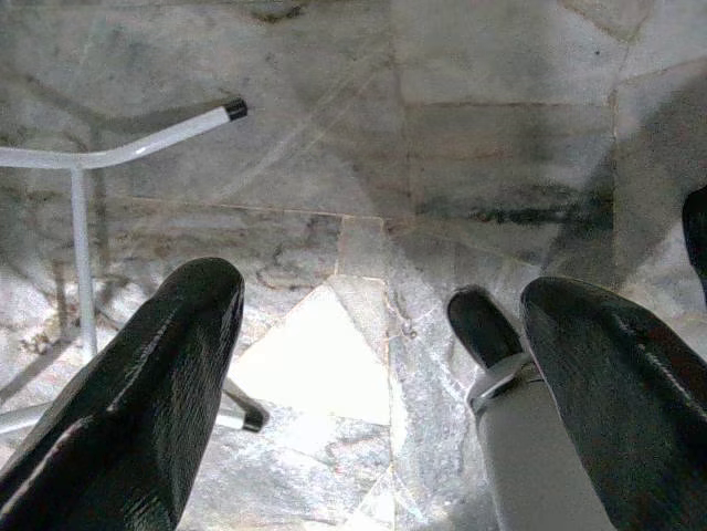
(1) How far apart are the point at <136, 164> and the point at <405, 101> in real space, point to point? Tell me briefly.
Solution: The distance is about 43.4 cm.
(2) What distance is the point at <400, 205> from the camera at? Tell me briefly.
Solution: 63.8 cm or so.
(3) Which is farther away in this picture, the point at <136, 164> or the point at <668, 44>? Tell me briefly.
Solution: I'd go with the point at <136, 164>.
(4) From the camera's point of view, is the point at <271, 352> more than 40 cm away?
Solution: Yes.
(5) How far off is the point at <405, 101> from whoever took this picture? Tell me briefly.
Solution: It's about 62.5 cm away.
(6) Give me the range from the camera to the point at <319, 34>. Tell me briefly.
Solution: That's 63.9 cm.
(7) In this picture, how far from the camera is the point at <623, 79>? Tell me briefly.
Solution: Estimated at 57.8 cm.
